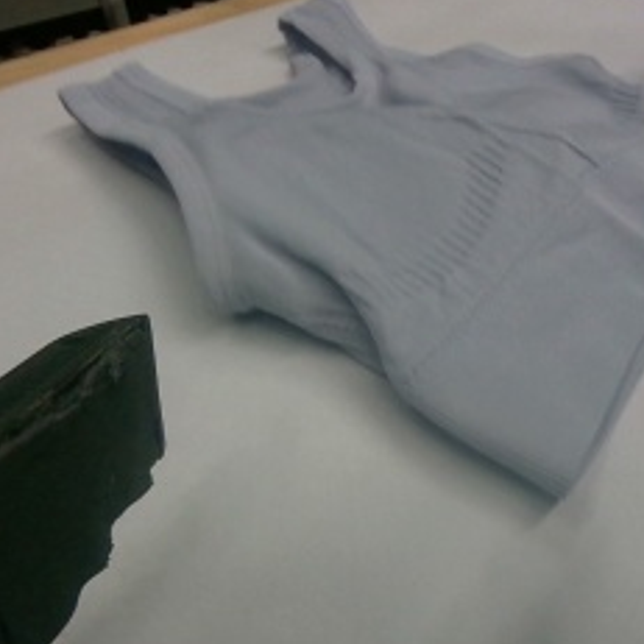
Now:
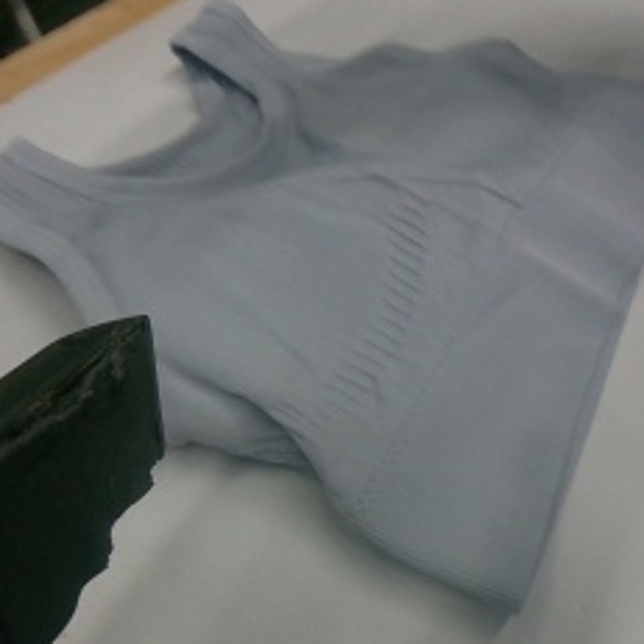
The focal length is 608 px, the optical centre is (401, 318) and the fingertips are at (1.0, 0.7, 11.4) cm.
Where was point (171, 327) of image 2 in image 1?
[256, 201]
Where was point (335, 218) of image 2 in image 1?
[420, 145]
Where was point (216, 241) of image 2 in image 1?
[306, 148]
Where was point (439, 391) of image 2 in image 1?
[501, 302]
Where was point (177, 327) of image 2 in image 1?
[264, 205]
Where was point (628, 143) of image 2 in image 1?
out of view
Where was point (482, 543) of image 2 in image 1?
[532, 431]
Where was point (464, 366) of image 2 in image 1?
[527, 288]
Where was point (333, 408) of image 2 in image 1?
[398, 291]
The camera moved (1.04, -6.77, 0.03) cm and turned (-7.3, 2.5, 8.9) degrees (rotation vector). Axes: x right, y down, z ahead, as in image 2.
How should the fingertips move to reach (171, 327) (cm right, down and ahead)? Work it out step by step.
In image 1: (256, 201)
Lens distortion: small
Without the rotation = (256, 201) rotated by (7.3, -2.5, -8.9) degrees = (199, 144)
Disparity in y = 144 - 327 = -183 px
Pixels from centre = 144 - 318 = -174 px
Depth = (focal length · move down - pixels from centre · move ahead) / disparity = (608 · (-6.77) - (-174) · 0.03) / (-183) = (-4116.16 - (-5.22)) / (-183) = -4110.94 / (-183) = 22.5 cm
Right of the camera = (x - centre x) · depth / focal length = (171 - 401) · 22.5 / 608 = -8.5 cm
Down from the camera = (y - centre y) · depth / focal length = (327 - 318) · 22.5 / 608 = 0.3 cm
From the fingertips = (right, down, depth) - fingertips = (-8.5, 0.3, 22.5) - (1.0, 0.7, 11.4) = (-9.5, -0.4, 11.1) cm
Between the fingers? no
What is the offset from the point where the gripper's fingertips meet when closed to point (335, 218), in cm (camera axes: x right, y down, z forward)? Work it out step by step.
In image 1: (420, 145)
Lens distortion: small
Without the rotation = (420, 145) rotated by (7.3, -2.5, -8.9) degrees = (359, 59)
Disparity in y = 59 - 218 = -159 px
Pixels from centre = 59 - 318 = -259 px
Depth = (focal length · move down - pixels from centre · move ahead) / disparity = (608 · (-6.77) - (-259) · 0.03) / (-159) = (-4116.16 - (-7.77)) / (-159) = -4108.39 / (-159) = 25.8 cm
Right of the camera = (x - centre x) · depth / focal length = (335 - 401) · 25.8 / 608 = -2.8 cm
Down from the camera = (y - centre y) · depth / focal length = (218 - 318) · 25.8 / 608 = -4.2 cm
From the fingertips = (right, down, depth) - fingertips = (-2.8, -4.2, 25.8) - (1.0, 0.7, 11.4) = (-3.8, -4.9, 14.4) cm
Between the fingers? no
